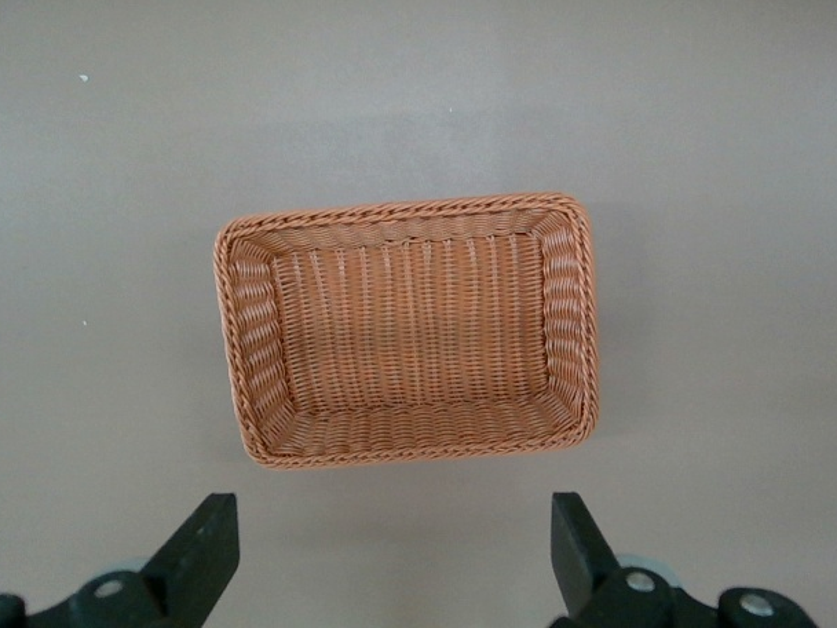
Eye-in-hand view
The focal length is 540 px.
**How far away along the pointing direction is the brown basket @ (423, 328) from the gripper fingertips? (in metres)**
Roughly 0.387 metres ahead of the tips.

